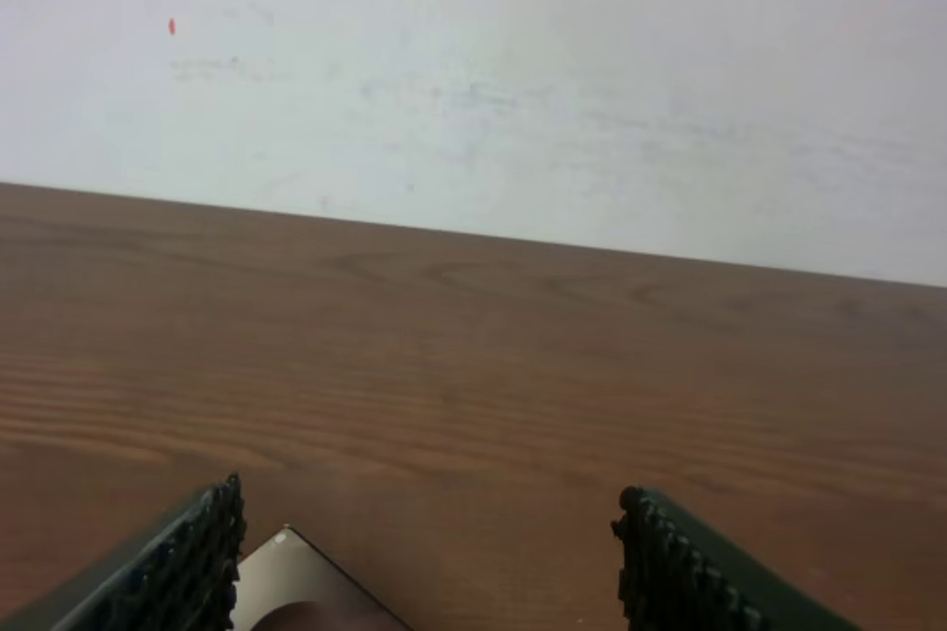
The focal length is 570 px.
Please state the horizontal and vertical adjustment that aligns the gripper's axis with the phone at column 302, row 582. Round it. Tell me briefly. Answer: About 6 centimeters left and 14 centimeters down.
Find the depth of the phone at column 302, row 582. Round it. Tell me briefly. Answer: The phone at column 302, row 582 sits about 25 centimeters away.
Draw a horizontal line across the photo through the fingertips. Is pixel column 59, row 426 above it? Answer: Yes.
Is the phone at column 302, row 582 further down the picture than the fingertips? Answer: Yes.
